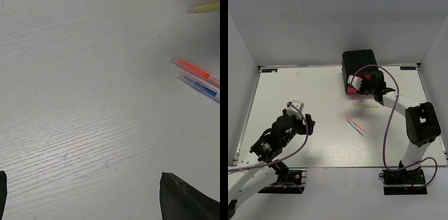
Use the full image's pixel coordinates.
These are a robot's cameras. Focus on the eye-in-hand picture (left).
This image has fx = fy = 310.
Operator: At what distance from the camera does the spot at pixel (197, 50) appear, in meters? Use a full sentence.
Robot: The camera is separated from the spot at pixel (197, 50) by 0.427m.
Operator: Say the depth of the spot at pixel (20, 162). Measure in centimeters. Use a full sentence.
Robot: The spot at pixel (20, 162) is at a depth of 32.9cm.
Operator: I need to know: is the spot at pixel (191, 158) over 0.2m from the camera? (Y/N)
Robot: Y.
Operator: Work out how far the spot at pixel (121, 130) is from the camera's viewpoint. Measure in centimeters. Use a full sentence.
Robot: The spot at pixel (121, 130) appears at a camera distance of 36.4cm.
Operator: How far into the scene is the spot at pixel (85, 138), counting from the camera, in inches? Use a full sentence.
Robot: Looking through the camera, the spot at pixel (85, 138) is about 13.9in away.
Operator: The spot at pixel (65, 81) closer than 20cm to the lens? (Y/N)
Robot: N.
